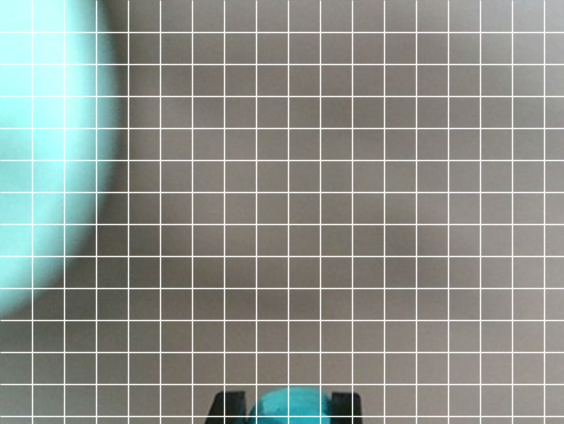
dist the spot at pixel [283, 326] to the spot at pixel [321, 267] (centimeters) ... 3.0
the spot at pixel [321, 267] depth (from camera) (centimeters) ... 23.4
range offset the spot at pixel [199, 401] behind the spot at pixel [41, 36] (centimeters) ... 6.5
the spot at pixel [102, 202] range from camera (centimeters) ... 23.6
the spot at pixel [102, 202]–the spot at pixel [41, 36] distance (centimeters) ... 6.2
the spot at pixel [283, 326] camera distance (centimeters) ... 24.7
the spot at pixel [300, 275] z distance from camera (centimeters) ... 23.7
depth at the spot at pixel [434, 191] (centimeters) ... 21.7
